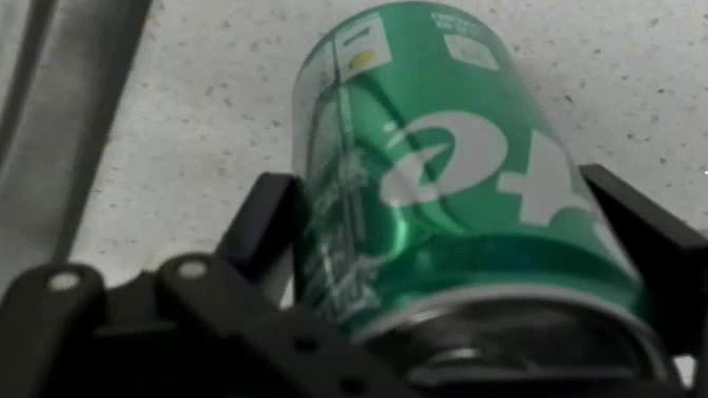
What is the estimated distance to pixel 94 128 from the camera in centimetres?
26.8

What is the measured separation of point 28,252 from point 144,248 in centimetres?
4.8

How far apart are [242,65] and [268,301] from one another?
16.3 centimetres

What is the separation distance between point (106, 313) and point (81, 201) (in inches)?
7.61

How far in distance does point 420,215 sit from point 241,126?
16.2cm

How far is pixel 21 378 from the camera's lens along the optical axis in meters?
0.094

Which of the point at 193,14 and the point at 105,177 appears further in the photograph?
the point at 105,177

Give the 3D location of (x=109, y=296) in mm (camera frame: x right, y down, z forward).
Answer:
(-36, 14, 111)

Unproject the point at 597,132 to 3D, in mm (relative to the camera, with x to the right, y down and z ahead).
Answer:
(86, -24, 284)

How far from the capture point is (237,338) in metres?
0.102

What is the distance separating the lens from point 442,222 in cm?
11.9

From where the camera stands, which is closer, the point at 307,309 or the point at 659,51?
the point at 307,309

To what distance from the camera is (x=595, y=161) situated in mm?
291

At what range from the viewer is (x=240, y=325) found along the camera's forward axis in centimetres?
10.6

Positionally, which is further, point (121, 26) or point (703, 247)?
point (121, 26)

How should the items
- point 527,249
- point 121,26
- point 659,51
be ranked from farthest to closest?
point 659,51 → point 121,26 → point 527,249

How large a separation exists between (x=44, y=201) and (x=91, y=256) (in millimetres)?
31

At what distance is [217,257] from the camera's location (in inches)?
4.89

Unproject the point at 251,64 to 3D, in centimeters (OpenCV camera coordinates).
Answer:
(-3.5, -4.6, 25.9)

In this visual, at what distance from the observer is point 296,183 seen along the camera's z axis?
15.7cm

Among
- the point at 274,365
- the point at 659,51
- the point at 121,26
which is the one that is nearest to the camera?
the point at 274,365

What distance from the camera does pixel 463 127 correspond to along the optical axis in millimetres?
137
